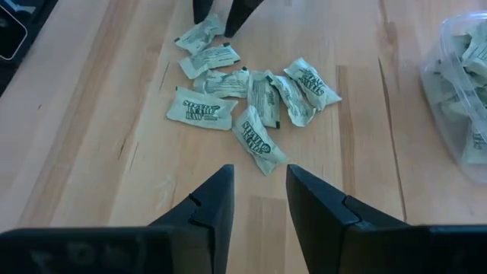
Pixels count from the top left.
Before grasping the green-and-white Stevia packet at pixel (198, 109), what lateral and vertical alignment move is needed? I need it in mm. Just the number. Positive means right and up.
(-48, 2)
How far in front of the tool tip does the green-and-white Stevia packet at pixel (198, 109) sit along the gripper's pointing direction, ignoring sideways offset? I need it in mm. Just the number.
112
